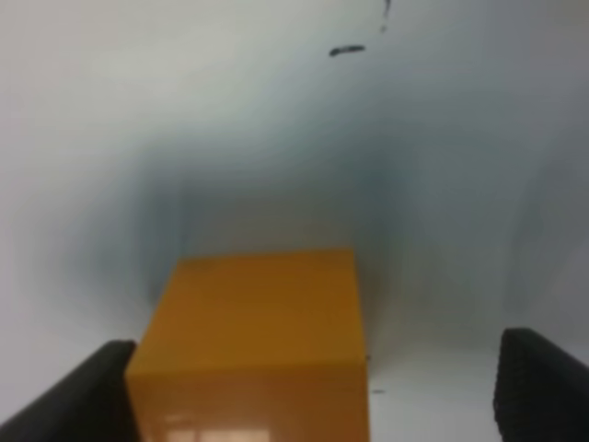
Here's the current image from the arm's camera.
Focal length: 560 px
Distance of the orange cube at (252, 340) from the lens (centimeters)? Answer in a sentence. -> The depth is 9.8 cm.
Give me the direct distance from pixel (520, 141) to the orange cube at (252, 340). Use centimeters. Tell me briefly. -> approx 7.0 cm
In this image, which is closer: pixel (69, 109) or pixel (299, 403)? Answer in a sentence. -> Pixel (299, 403) is closest.
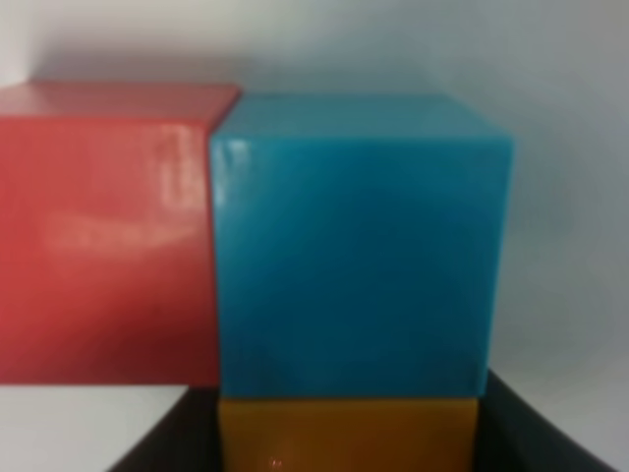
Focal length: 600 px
Distance of the blue block at (360, 246) from the lens (centimeters)? Answer in a sentence. -> The depth is 8.5 cm.
Give me the direct distance from pixel (71, 426) to the orange block at (345, 434). Use centimeters. Tell me briefly. -> approx 4.2 cm
